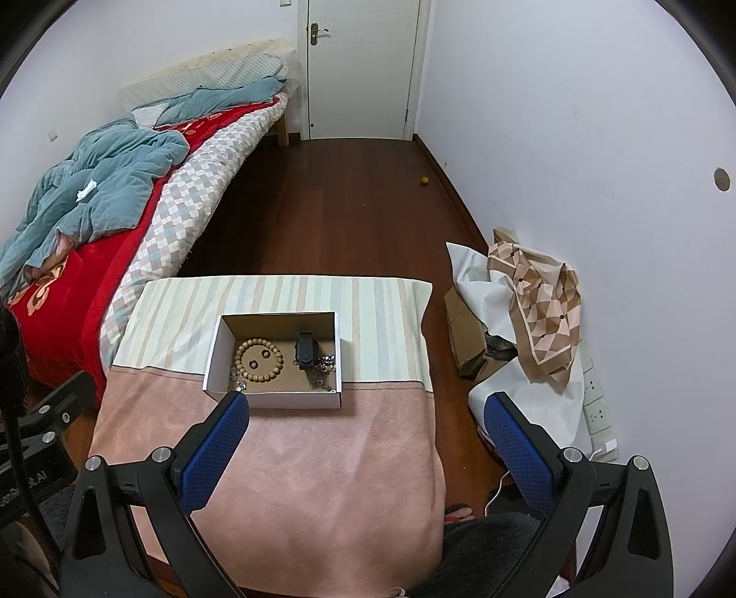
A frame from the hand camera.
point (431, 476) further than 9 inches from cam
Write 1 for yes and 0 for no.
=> 1
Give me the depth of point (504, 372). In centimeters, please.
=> 70.0 centimeters
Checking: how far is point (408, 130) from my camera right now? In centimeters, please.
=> 197.4 centimeters
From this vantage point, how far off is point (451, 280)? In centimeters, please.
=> 113.9 centimeters
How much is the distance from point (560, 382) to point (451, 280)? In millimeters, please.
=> 644 millimeters
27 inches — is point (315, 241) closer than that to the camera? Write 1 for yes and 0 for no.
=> 0
